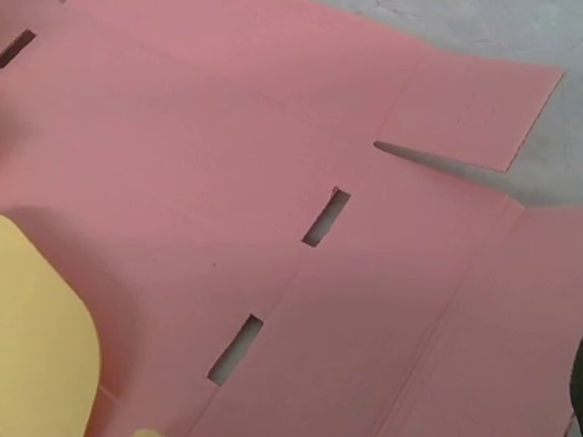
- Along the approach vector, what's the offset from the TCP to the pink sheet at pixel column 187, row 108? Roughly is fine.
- 0.14 m.
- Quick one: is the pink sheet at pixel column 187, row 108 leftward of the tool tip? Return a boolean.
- True
